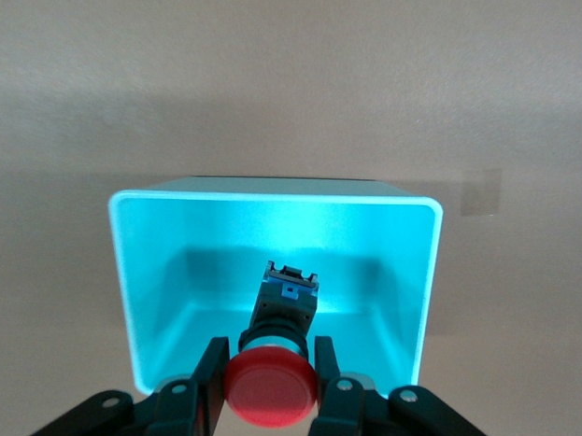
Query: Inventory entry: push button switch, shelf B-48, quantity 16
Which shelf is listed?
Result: B-48
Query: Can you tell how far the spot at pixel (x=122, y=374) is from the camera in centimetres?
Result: 26.6 cm
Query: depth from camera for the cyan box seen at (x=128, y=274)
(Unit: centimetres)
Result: 16.6 cm
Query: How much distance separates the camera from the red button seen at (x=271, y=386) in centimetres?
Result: 13.5 cm
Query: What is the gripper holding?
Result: A red push button
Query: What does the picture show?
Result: A black gripper holds a red push button with a black body over an open cyan bin on a plain grey-beige surface.
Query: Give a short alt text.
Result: Robot gripper with a red push button above a cyan bin.
